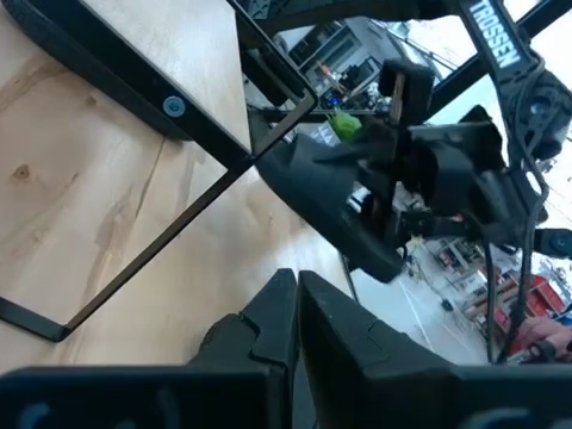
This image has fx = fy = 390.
depth at point column 93, row 31 (centimeters): 12
distant one of point column 498, row 387, point column 103, row 192: point column 103, row 192
distance from camera to point column 22, row 278 (centimeters): 20
point column 2, row 283 camera depth (centimeters): 19
point column 311, row 299 distance to camera (centimeters): 9
point column 103, row 192–point column 498, row 387 distance (centimeters): 30
